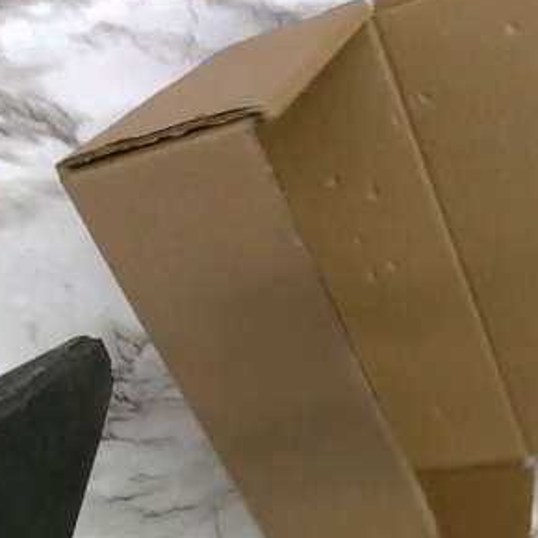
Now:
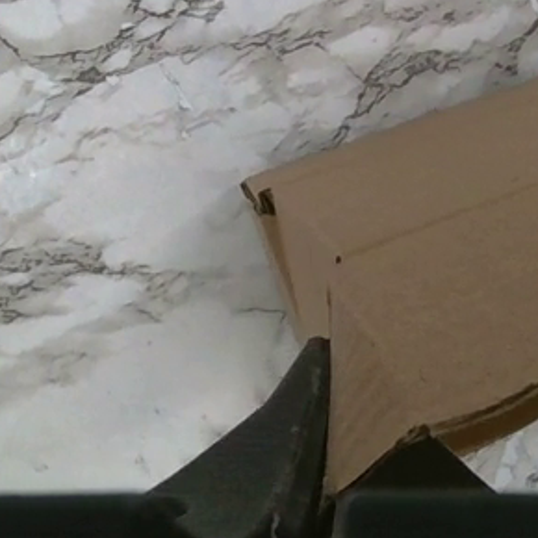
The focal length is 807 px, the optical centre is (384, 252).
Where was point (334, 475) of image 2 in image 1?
on the gripper
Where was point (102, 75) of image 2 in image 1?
out of view
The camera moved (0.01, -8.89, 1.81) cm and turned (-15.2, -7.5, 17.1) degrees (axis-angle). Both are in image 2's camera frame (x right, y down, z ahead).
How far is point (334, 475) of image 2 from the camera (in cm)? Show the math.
Same point in image 1: it moves with the camera, so can't triangulate
Estimated depth ≈ 8.6 cm
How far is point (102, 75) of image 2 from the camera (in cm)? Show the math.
Same point in image 1: out of view, so can't triangulate
Estimated depth ≈ 25.2 cm
